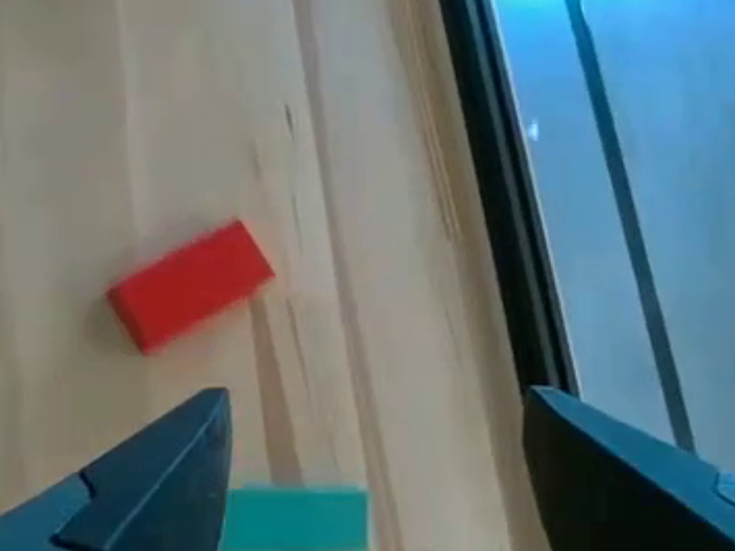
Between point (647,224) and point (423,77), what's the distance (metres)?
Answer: It comes to 1.77 metres.
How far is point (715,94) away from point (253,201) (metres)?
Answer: Roughly 2.46 metres in a straight line.
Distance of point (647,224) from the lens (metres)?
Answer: It's roughly 1.97 metres from the lens.
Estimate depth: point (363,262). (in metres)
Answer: About 0.32 metres.
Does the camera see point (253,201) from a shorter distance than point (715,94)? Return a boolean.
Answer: true
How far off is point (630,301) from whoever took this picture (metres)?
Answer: Somewhere near 1.84 metres.
